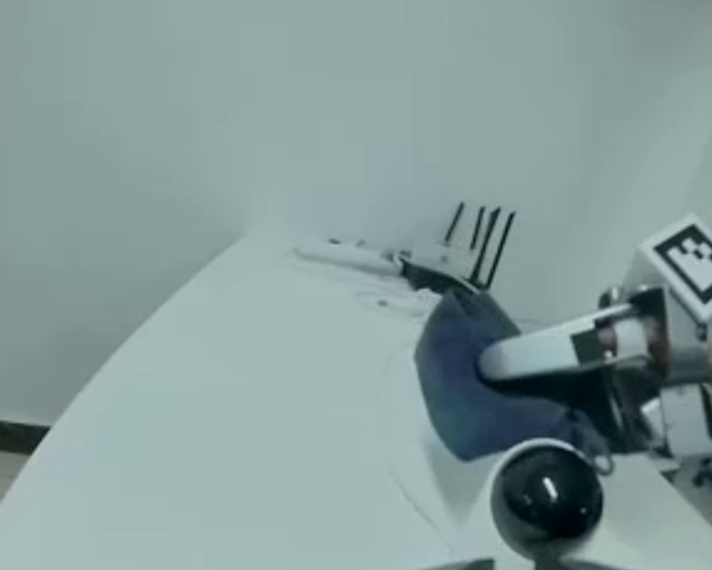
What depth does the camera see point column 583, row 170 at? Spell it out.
one hundred three centimetres
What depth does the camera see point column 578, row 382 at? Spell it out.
twenty-one centimetres
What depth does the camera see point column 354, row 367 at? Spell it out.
forty-five centimetres
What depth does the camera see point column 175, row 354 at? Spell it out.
forty-one centimetres
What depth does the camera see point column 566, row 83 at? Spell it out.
ninety-six centimetres
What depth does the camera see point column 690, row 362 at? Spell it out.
fifteen centimetres
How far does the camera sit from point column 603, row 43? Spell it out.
ninety-one centimetres
